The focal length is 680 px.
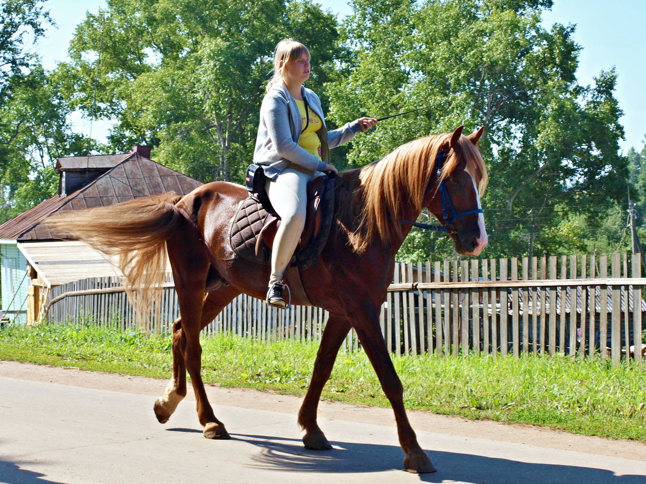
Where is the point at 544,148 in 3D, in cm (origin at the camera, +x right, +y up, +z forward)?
(1145, 482, 3522)

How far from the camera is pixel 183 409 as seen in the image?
268 inches

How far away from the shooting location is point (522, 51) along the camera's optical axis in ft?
121

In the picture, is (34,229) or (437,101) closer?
(34,229)

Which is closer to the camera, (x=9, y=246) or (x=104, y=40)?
(x=9, y=246)

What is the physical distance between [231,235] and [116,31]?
53.7 meters

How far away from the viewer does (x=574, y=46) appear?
123ft

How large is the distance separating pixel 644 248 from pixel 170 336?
2334 inches

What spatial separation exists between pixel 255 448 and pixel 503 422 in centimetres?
247

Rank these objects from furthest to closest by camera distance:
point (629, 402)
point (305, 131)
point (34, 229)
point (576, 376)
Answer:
point (34, 229) > point (576, 376) > point (629, 402) > point (305, 131)

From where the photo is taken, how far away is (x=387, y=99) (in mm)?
40344

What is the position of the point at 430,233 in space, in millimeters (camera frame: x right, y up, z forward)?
(5615, 442, 35500)

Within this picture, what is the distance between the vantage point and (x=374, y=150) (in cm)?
3706

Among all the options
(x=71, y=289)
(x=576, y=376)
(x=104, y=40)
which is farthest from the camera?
(x=104, y=40)

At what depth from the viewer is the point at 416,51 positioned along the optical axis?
38781 mm

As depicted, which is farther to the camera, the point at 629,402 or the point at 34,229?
the point at 34,229

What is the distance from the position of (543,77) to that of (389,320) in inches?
1175

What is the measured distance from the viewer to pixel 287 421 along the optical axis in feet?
20.5

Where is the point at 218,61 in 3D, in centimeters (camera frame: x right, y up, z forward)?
(-667, 1152, 4338)

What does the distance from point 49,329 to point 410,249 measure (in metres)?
22.5

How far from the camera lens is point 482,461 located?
4.72 m

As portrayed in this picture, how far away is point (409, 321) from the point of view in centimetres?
1091

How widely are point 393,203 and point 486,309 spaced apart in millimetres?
5445
